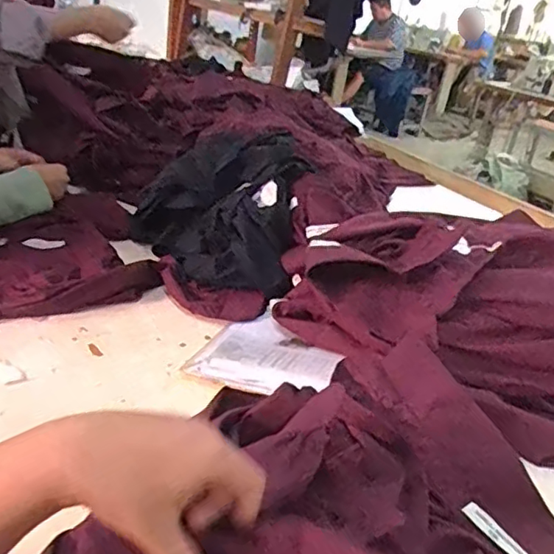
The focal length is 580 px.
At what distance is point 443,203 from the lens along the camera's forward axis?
1.47 m

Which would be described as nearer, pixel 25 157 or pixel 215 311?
pixel 215 311

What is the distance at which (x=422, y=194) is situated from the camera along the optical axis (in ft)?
4.77

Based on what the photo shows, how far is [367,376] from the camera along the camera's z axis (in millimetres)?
594

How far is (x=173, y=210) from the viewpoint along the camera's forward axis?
91.9cm

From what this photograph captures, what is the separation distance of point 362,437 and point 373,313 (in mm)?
169

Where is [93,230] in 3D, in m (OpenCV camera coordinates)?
(-0.292, -0.073, 0.916)

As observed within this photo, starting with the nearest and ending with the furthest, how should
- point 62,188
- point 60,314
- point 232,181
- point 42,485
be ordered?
point 42,485, point 60,314, point 232,181, point 62,188

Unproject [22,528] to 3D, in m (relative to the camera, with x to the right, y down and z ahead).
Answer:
(-0.132, 0.130, 0.300)

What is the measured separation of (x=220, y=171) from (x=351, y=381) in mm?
452

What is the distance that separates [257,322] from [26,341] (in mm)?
287

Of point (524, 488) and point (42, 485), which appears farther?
point (524, 488)

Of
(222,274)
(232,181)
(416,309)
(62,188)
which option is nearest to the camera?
(416,309)

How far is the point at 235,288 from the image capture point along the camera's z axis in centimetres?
82.7

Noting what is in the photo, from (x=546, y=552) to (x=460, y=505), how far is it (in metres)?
0.08

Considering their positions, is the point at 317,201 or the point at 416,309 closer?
the point at 416,309

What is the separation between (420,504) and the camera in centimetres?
50.9

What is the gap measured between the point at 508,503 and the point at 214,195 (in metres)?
0.60

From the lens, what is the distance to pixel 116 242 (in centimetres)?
94.2

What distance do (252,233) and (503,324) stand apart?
14.10 inches

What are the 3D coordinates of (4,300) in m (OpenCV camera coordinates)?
(-0.342, 0.029, 0.723)

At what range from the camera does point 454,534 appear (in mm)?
497

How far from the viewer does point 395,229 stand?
809 millimetres
